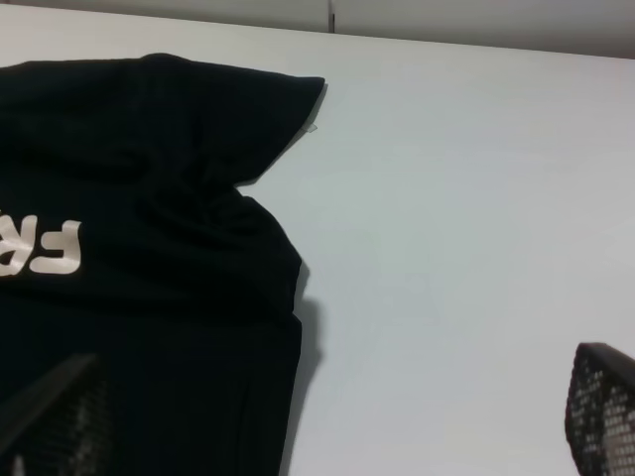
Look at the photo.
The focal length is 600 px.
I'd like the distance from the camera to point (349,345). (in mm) 391 mm.
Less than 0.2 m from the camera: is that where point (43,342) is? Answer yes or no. No.
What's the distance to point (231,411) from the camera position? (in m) 0.358 m.
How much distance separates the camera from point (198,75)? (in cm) 56.6 cm.
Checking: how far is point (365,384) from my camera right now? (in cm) 37.4 cm.
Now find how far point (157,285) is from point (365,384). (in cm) 16.6 cm.
